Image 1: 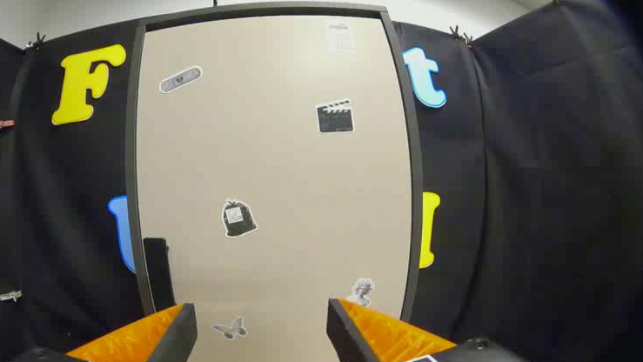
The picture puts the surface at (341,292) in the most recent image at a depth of 339 mm.
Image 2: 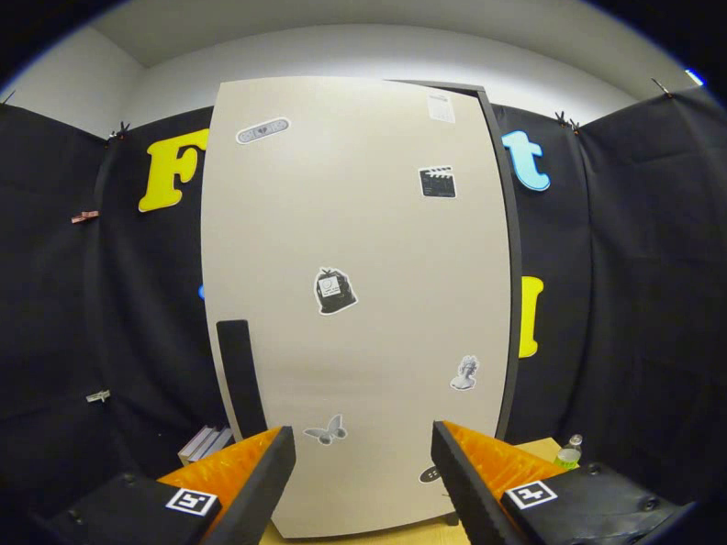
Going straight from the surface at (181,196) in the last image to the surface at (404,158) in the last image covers 718 mm.
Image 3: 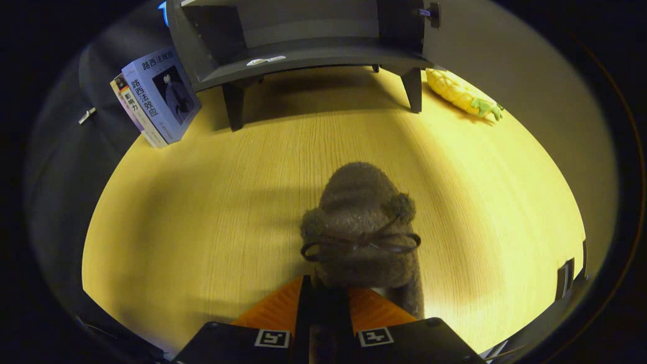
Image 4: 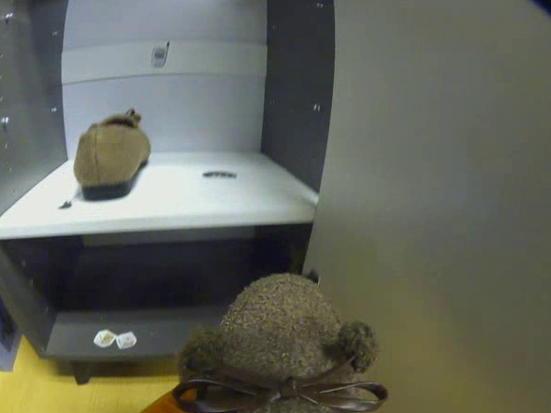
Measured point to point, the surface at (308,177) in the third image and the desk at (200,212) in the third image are 163 mm apart.
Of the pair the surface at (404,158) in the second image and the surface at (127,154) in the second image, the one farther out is the surface at (127,154) in the second image.
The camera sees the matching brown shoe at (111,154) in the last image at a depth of 237 mm.
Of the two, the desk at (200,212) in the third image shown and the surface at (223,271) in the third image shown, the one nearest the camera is the surface at (223,271) in the third image shown.
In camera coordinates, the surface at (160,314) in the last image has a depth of 369 mm.
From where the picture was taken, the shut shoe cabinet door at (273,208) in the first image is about 325 mm away.
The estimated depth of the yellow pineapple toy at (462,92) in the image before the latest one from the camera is 294 mm.
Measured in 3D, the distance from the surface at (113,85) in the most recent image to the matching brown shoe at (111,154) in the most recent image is 280 mm.
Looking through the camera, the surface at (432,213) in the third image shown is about 220 mm away.
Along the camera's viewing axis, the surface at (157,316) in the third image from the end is 715 mm out.
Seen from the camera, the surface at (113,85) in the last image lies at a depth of 418 mm.
